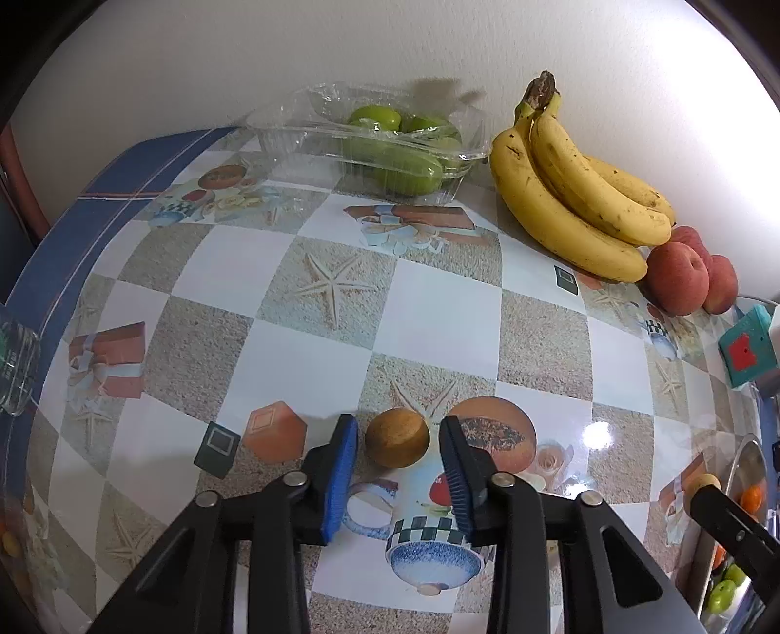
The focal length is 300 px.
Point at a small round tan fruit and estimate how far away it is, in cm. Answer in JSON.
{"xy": [396, 437], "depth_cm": 11.3}
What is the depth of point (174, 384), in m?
0.128
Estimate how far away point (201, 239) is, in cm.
16.7
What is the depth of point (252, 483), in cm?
11.6
